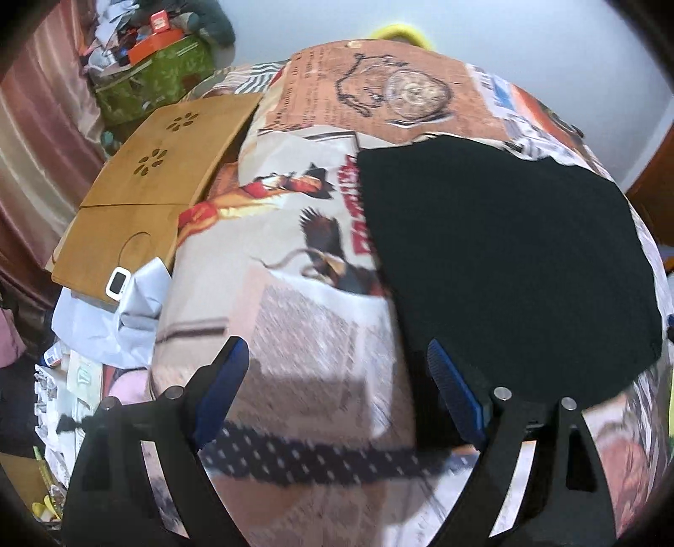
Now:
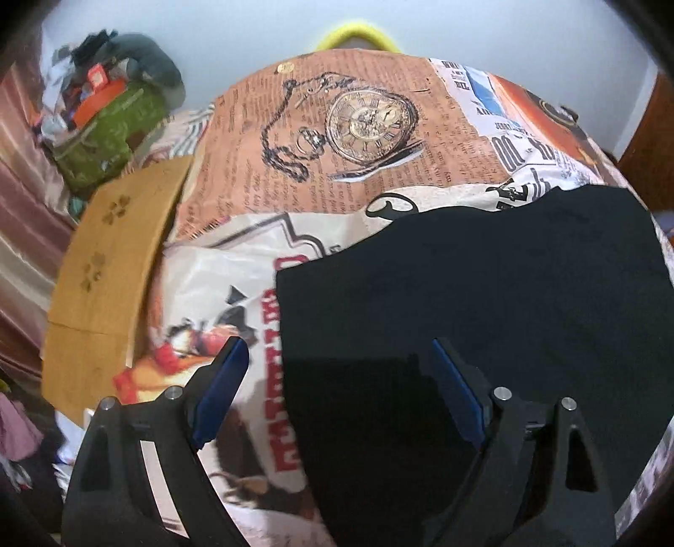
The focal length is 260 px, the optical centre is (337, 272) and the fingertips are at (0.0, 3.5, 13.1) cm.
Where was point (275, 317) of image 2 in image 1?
[348, 181]
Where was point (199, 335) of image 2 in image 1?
[288, 179]
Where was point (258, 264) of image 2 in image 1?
[333, 155]
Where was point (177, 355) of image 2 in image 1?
[265, 189]
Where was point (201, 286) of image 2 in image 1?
[287, 157]
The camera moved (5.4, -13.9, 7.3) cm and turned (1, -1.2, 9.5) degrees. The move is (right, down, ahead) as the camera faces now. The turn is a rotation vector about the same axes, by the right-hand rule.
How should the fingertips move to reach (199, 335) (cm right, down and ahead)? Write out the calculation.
Same point in image 1: (288, 179)
Lens distortion: too large to triangulate
Depth by eye ≈ 19.4 cm
Right of the camera ≈ -11.8 cm
Down from the camera ≈ 5.4 cm
From the fingertips = (right, down, depth) - fingertips = (-11.8, 5.4, 19.4) - (0.0, 3.5, 13.1) = (-11.8, 1.9, 6.3) cm
Would the fingertips close on that exact spot? no
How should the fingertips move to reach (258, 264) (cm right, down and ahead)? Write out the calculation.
Same point in image 1: (333, 155)
Lens distortion: too large to triangulate
Depth by eye ≈ 24.5 cm
Right of the camera ≈ -7.8 cm
Down from the camera ≈ -0.7 cm
From the fingertips = (right, down, depth) - fingertips = (-7.8, -0.7, 24.5) - (0.0, 3.5, 13.1) = (-7.8, -4.2, 11.4) cm
Would the fingertips close on that exact spot? no
